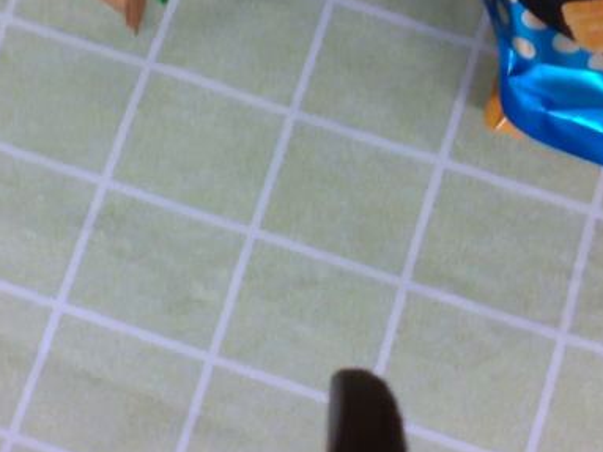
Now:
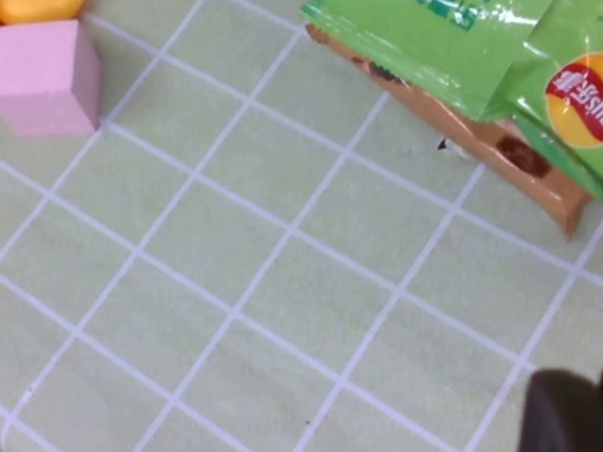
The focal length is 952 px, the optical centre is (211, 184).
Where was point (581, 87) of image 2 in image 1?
out of view
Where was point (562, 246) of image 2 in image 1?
[131, 39]
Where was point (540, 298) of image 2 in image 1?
[116, 105]
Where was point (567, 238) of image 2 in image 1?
[134, 29]
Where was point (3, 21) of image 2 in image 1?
out of view
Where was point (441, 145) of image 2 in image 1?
out of view
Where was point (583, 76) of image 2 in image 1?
out of view
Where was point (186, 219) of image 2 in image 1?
out of view
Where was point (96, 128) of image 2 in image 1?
out of view
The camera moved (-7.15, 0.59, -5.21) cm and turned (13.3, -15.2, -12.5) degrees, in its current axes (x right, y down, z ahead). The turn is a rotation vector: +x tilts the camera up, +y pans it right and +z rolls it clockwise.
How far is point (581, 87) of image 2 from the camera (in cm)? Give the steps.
In image 1: out of view, so can't triangulate
Estimated depth ≈ 32.6 cm
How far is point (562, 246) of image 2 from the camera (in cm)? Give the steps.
In image 1: (131, 39)
Lens distortion: small
Corrected for the turn = (131, 39) rotated by (-13.3, 15.2, 12.5) degrees = (394, 274)
Shift in x = 394 − 562 = -168 px
Pixels from centre = 394 − 211 = 183 px
Depth = (focal length × move right − pixels from centre × move ahead) ÷ shift = (952 × (-7.15) − 183 × (-5.21)) ÷ (-168) = (-6806.8 − (-953.43)) ÷ (-168) = -5853.37 ÷ (-168) = 34.8 cm
